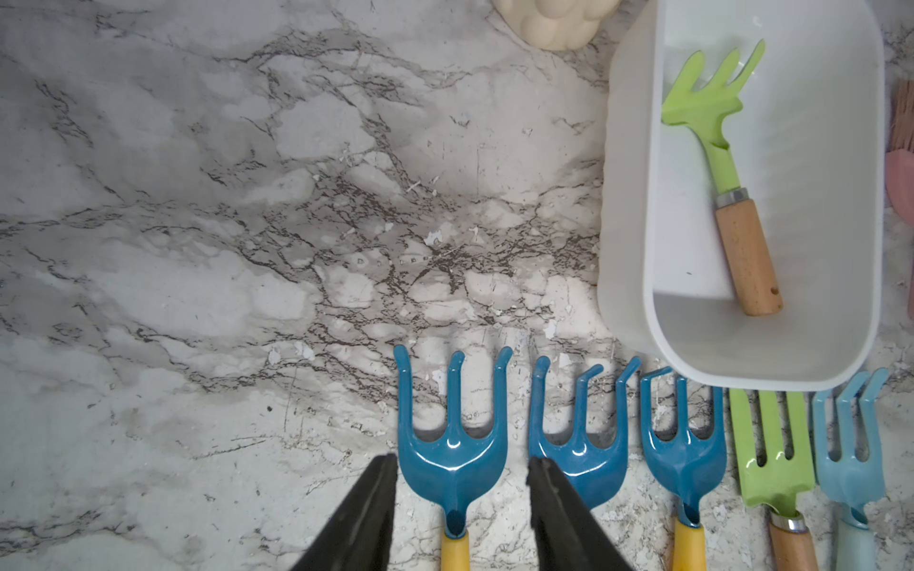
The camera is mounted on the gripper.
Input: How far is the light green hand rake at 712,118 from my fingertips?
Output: 29 centimetres.
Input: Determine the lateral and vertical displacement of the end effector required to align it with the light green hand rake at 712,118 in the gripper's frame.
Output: Right: 19 centimetres, up: 9 centimetres.
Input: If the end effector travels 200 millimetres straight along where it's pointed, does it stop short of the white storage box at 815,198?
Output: No.
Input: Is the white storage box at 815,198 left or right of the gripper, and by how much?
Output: Right: 25 centimetres.
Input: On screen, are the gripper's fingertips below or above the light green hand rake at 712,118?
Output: Below.
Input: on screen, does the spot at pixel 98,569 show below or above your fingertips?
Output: Below.
